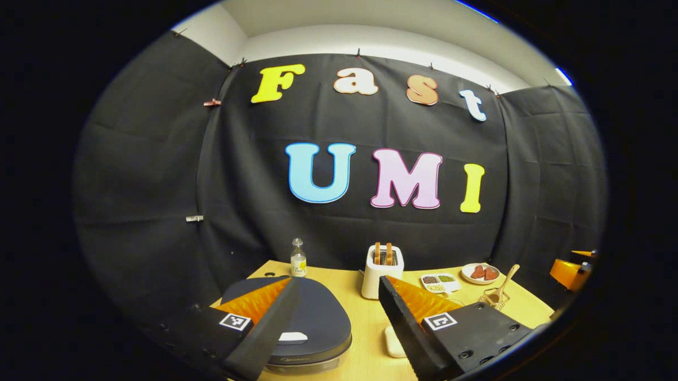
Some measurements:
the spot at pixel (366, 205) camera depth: 826mm
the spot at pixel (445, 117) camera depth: 831mm
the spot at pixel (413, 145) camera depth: 830mm
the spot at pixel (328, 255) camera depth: 822mm
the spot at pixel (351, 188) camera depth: 829mm
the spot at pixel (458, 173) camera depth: 819mm
